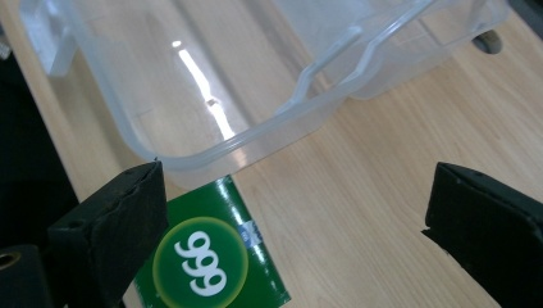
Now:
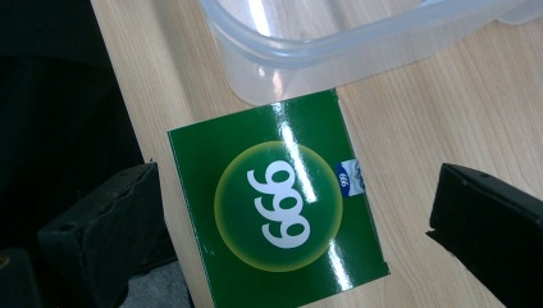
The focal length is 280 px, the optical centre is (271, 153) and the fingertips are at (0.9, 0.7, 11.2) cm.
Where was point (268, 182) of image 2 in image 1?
[190, 248]
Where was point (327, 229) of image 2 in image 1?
[239, 274]
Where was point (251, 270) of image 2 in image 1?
out of view
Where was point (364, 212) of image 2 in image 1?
[265, 257]
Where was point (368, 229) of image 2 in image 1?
[270, 269]
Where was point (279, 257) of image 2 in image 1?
[206, 303]
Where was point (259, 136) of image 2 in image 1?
[181, 217]
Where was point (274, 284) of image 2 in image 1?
out of view
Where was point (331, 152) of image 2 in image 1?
[233, 218]
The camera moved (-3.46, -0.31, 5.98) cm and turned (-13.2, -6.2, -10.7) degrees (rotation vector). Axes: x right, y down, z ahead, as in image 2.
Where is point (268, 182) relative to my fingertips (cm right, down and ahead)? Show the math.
Match in image 1: (190, 248)
Lens distortion: small
Without the rotation = (190, 248) rotated by (13.2, 6.2, 10.7) degrees = (215, 166)
Disparity in x = 215 − 268 = -53 px
Pixels from centre = 215 − 271 = -56 px
Depth = (focal length × move right − pixels from centre × move ahead) / disparity = (280 × (-3.46) − (-56) × 5.98) / (-53) = (-968.8 − (-334.88)) / (-53) = -633.92 / (-53) = 12.0 cm
Right of the camera = (x − centre x) × depth / focal length = (268 − 271) × 12.0 / 280 = -0.1 cm
Down from the camera = (y − centre y) × depth / focal length = (182 − 153) × 12.0 / 280 = 1.2 cm
From the fingertips = (right, down, depth) − fingertips = (-0.1, 1.2, 12.0) − (0.9, 0.7, 11.2) = (-1.0, 0.5, 0.8) cm
Is that point where the fingertips would close? maybe
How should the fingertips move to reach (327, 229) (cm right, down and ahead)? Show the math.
Match in image 1: (239, 274)
Lens distortion: small
Without the rotation = (239, 274) rotated by (13.2, 6.2, 10.7) degrees = (256, 198)
Disparity in x = 256 − 327 = -71 px
Pixels from centre = 256 − 271 = -15 px
Depth = (focal length × move right − pixels from centre × move ahead) / disparity = (280 × (-3.46) − (-15) × 5.98) / (-71) = (-968.8 − (-89.7)) / (-71) = -879.1 / (-71) = 12.4 cm
Right of the camera = (x − centre x) × depth / focal length = (327 − 271) × 12.4 / 280 = 2.5 cm
Down from the camera = (y − centre y) × depth / focal length = (229 − 153) × 12.4 / 280 = 3.4 cm
From the fingertips = (right, down, depth) − fingertips = (2.5, 3.4, 12.4) − (0.9, 0.7, 11.2) = (1.6, 2.7, 1.2) cm
Is that point where the fingertips would close? no
